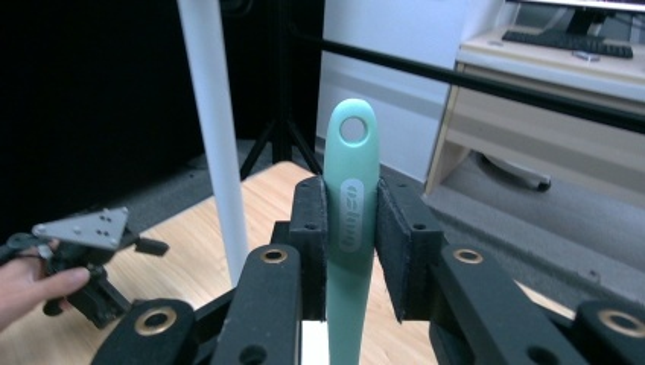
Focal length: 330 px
Can you measure the spot at (93, 87) to the spot at (213, 309) in cm? Digits only.
141
Judge whether the spot at (426, 55) lies more than 300 cm away from the camera.
No
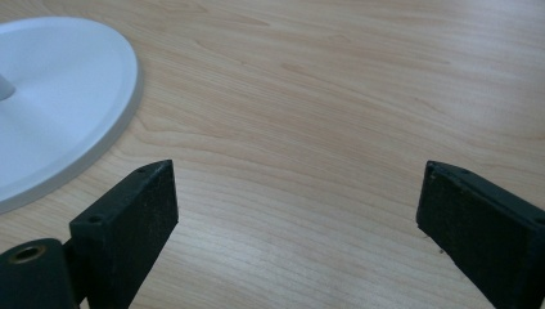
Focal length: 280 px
Can you measure the spot at (473, 125) to the spot at (508, 282) in cm? Digits only.
18
Judge whether the spot at (27, 184) lies more than 40 cm away from the camera.
No
